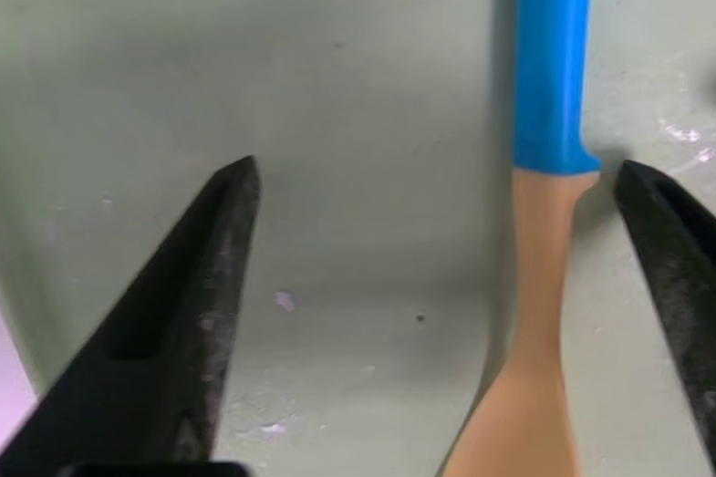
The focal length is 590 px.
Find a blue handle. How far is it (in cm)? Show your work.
Pixel: (554, 31)
Endpoints: (516, 21), (587, 21)
Apparent size = 587 - 516 = 71 px
Real size ≈ 1.3 cm
Distance from the camera = focal length * real size / apparent size = 590 * 1.3 / 71 = 10.8 cm
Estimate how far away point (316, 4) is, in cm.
11.7
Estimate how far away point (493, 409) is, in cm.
13.8
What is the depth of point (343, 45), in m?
0.120
